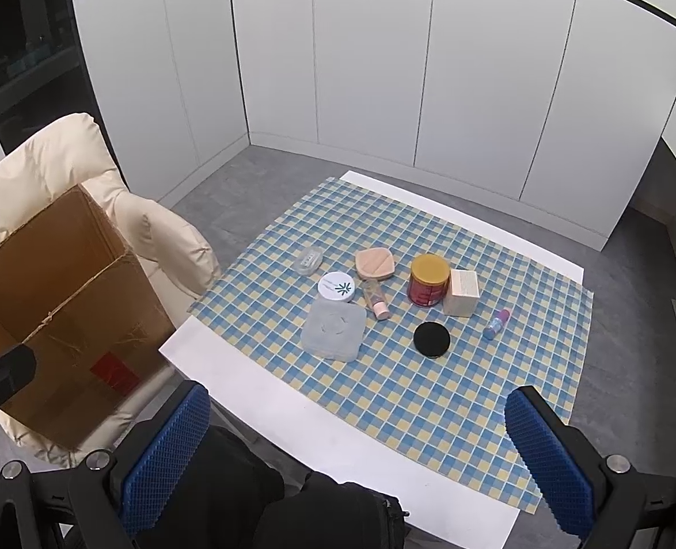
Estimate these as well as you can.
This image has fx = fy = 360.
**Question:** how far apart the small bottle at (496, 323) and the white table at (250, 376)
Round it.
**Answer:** Around 36 centimetres

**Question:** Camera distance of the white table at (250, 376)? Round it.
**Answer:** Around 46 centimetres

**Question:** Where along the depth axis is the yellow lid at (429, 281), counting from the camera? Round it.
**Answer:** Around 48 centimetres

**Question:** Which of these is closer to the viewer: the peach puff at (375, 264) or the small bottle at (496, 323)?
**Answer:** The small bottle

